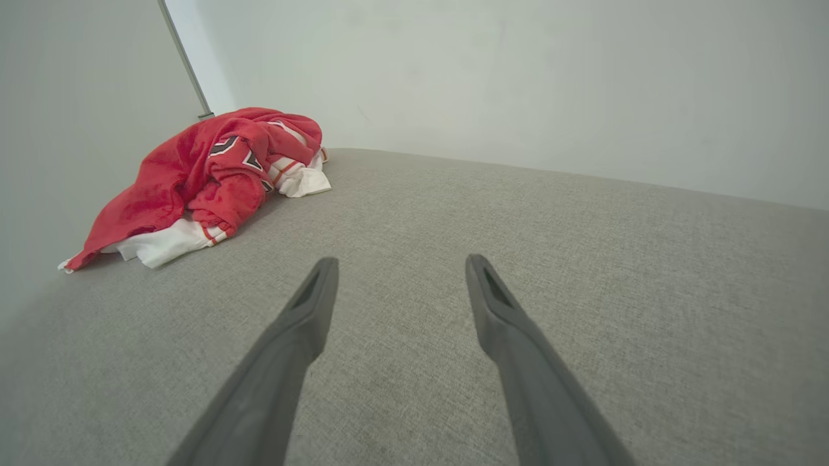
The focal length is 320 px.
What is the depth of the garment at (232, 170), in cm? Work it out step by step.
Real span ≈ 28.1 cm
Opposite edges: (85, 241), (320, 129)
Span in pixels = √((320 - 85)² + (241 - 129)²) = 260 px
Distance = focal length × real span / span in pixels = 320 × 28.1 / 260 = 34.6 cm
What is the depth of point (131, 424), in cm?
16.7
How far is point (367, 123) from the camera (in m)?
0.69
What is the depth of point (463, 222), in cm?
25.1
